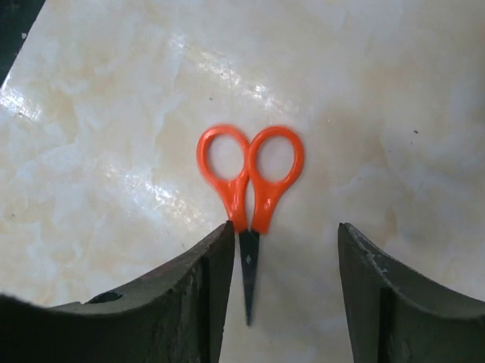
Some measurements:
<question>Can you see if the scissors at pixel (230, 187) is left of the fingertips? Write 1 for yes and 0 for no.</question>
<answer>1</answer>
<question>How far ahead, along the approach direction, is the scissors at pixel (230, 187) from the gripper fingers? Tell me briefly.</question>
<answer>Along the tool axis, the scissors at pixel (230, 187) sits beyond the tool tip by 0.7in.</answer>
